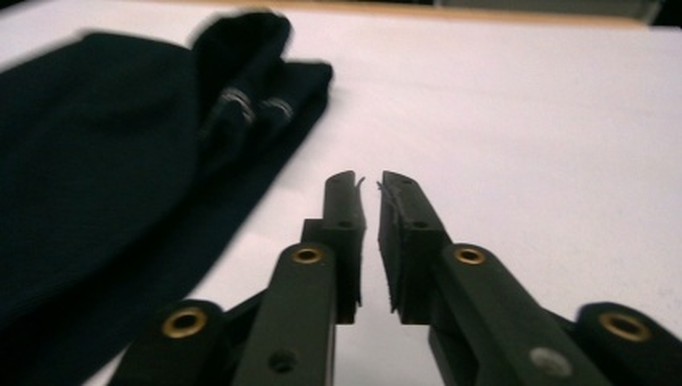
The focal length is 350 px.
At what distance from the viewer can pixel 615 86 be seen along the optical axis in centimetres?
26.0

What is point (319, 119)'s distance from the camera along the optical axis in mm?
244

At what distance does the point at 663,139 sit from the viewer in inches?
8.40

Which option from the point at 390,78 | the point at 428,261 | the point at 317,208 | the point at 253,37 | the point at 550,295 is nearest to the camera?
the point at 428,261

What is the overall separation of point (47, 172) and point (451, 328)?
0.762ft

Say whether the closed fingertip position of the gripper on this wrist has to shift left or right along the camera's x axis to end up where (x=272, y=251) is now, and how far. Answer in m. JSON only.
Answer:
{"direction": "left", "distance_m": 0.041}

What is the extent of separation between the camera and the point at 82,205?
0.596ft

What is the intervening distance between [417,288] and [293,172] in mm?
140

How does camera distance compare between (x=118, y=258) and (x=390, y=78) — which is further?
(x=390, y=78)

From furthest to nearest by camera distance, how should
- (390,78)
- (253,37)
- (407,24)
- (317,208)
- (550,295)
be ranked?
(407,24)
(390,78)
(253,37)
(317,208)
(550,295)

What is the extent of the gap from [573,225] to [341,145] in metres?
0.13

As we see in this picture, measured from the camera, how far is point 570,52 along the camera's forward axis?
306mm

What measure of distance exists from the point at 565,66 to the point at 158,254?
0.33 meters

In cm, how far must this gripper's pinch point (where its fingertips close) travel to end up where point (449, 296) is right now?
5.1

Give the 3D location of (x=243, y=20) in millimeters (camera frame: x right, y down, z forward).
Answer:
(-64, -114, 230)

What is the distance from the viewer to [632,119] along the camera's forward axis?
9.05 inches

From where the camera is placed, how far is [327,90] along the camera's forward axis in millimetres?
255

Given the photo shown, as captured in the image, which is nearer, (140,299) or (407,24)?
(140,299)

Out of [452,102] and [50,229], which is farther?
[452,102]

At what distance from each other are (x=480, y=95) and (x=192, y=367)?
0.27m

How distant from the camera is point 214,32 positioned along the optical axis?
222 mm

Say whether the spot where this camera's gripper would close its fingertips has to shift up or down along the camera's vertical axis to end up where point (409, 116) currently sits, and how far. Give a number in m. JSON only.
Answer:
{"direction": "up", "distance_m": 0.060}

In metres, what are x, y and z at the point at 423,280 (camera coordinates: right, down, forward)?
(0.019, 0.020, 0.078)

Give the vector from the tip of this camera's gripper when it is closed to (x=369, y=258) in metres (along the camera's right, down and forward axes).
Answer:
(0.004, 0.023, 0.048)

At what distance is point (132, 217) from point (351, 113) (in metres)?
0.15

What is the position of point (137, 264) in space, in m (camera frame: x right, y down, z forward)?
(-0.093, 0.033, 0.160)

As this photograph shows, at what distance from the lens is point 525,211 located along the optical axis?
178 mm
